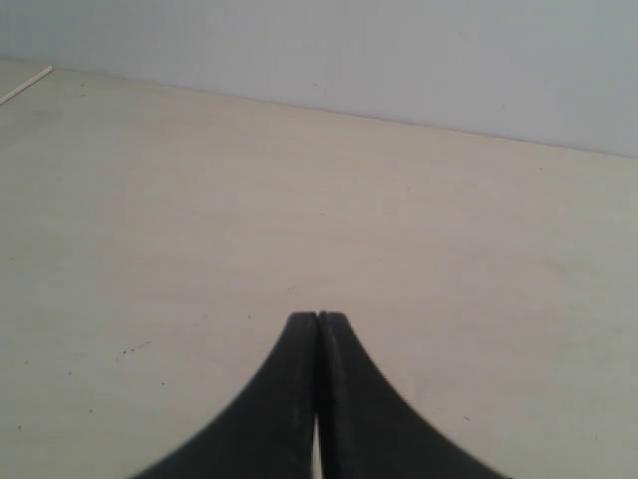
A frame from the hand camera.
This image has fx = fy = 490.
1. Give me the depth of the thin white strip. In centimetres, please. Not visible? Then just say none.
roughly 61.5 centimetres
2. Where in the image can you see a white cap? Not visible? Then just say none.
none
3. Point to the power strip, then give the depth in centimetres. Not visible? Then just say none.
none
